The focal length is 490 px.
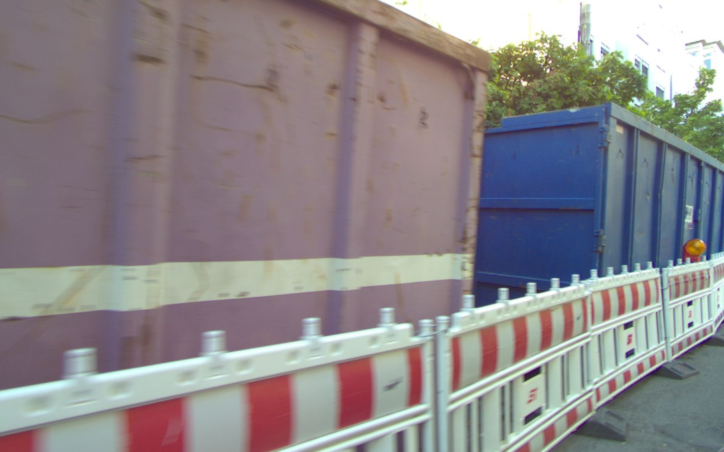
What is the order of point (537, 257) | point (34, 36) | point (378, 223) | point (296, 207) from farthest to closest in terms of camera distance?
point (537, 257)
point (378, 223)
point (296, 207)
point (34, 36)

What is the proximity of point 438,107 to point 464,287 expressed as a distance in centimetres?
304

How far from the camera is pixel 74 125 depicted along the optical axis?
1525mm

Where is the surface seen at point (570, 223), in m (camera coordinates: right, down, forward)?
(1.93, -0.02, 4.69)

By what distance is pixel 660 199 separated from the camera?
571 cm

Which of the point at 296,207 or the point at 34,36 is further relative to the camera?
the point at 296,207

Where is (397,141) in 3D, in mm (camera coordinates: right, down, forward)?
(183, -428, 2589)

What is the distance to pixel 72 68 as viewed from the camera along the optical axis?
1.49 m

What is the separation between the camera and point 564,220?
15.5ft

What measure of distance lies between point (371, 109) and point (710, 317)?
21.5 ft

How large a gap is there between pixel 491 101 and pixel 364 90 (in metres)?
1.02

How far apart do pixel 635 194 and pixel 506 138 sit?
134 cm

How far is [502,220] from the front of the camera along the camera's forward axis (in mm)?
5173

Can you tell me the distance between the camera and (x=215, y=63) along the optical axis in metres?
1.76

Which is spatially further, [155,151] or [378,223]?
[378,223]

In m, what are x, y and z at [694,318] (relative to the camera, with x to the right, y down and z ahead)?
(4.03, 1.08, 6.25)

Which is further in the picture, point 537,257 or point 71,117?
point 537,257

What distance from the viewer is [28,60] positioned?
1.40 m

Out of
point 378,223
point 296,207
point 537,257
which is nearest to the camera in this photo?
point 296,207

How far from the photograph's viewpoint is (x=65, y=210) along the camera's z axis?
1.53m

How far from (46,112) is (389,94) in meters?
1.59

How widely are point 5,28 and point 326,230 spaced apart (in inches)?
56.7

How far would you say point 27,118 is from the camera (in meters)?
1.42
